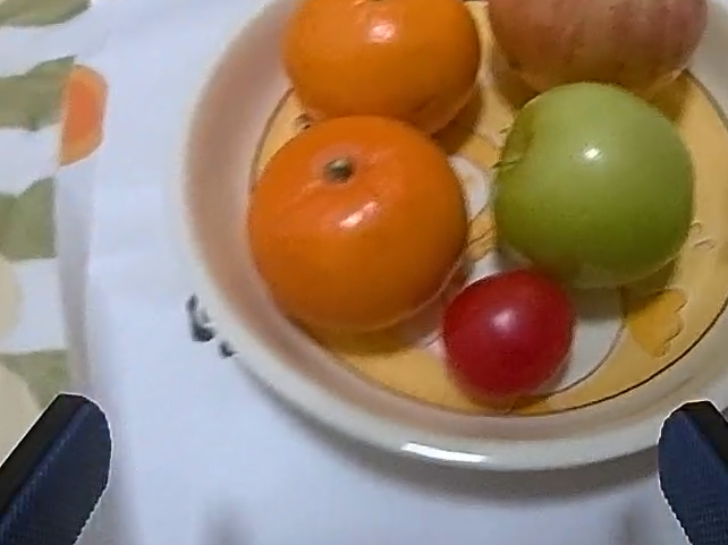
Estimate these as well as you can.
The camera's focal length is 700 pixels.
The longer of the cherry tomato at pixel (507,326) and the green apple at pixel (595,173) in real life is the green apple.
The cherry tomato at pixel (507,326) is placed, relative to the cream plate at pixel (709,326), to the left in this shot.
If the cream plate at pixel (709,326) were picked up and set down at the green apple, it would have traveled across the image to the left.
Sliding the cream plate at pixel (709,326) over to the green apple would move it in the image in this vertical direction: up.
